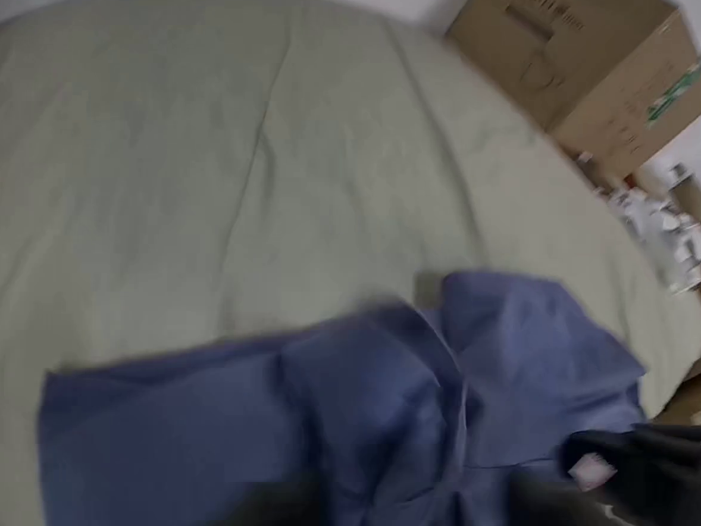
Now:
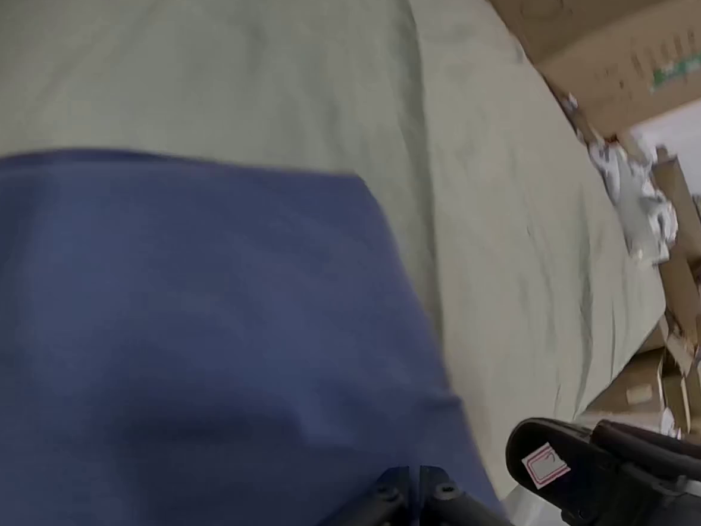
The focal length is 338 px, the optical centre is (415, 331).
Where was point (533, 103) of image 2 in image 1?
[554, 178]
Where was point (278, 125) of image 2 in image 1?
[391, 267]
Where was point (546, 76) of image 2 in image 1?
[559, 141]
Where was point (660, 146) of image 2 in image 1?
[676, 165]
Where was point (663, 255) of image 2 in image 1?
[697, 279]
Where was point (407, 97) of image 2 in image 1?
[464, 218]
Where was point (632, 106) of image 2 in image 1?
[638, 145]
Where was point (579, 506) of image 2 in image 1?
[629, 500]
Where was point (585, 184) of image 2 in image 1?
[611, 239]
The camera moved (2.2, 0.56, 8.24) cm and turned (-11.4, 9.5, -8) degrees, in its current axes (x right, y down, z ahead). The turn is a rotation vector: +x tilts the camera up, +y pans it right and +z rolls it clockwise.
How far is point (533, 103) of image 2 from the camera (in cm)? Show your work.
In image 1: (554, 178)
Lens distortion: too large to triangulate
Estimated depth ≈ 42.2 cm
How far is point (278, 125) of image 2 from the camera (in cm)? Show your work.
In image 1: (391, 267)
Lens distortion: too large to triangulate
Estimated depth ≈ 14.0 cm
